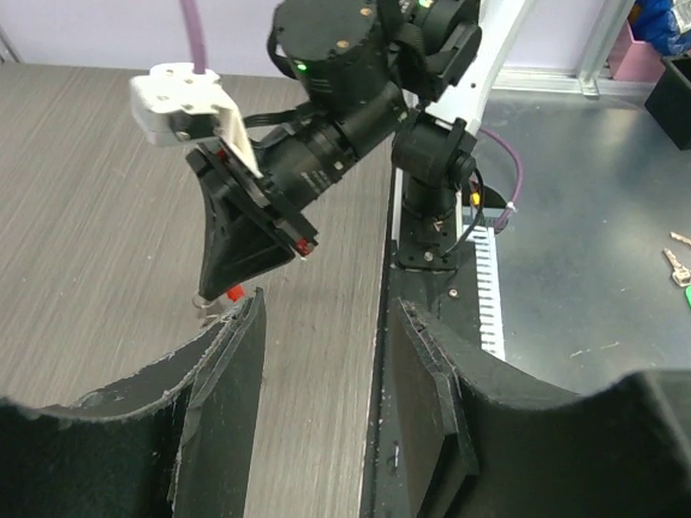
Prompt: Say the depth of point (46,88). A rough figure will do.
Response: I'd estimate 78 centimetres.

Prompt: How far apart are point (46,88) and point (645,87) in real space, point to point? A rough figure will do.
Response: They're about 99 centimetres apart.

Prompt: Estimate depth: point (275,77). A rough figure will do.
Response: It's roughly 78 centimetres from the lens.

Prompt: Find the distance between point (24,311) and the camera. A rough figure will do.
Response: The camera is 54 centimetres from point (24,311).

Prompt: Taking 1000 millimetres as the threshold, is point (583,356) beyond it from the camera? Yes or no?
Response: No.

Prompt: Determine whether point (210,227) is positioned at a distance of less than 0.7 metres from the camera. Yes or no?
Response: Yes.

